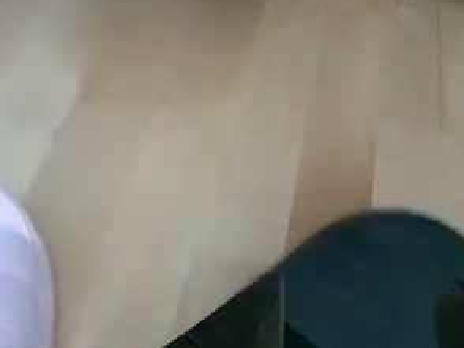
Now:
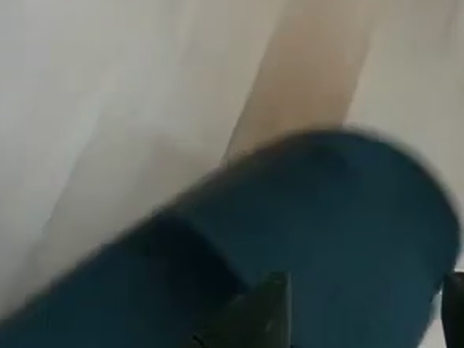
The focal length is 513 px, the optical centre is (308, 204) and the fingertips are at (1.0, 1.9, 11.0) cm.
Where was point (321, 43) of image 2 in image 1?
[338, 152]
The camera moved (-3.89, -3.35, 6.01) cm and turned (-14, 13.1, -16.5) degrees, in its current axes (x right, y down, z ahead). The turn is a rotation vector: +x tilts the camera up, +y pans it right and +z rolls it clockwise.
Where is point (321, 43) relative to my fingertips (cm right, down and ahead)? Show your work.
In image 1: (338, 152)
Lens distortion: small
Without the rotation = (338, 152) rotated by (14, -13.1, 16.5) degrees = (253, 14)
Disparity in x = 253 - 321 = -68 px
Pixels from centre = 253 - 308 = -55 px
Depth = (focal length * move right - pixels from centre * move ahead) / disparity = (513 * (-3.89) - (-55) * 6.01) / (-68) = (-1995.57 - (-330.55)) / (-68) = -1665.02 / (-68) = 24.5 cm
Right of the camera = (x - centre x) * depth / focal length = (321 - 308) * 24.5 / 513 = 0.6 cm
Down from the camera = (y - centre y) * depth / focal length = (43 - 204) * 24.5 / 513 = -7.7 cm
From the fingertips = (right, down, depth) - fingertips = (0.6, -7.7, 24.5) - (1.0, 1.9, 11.0) = (-0.4, -9.6, 13.5) cm
Would the fingertips close on that exact spot? no
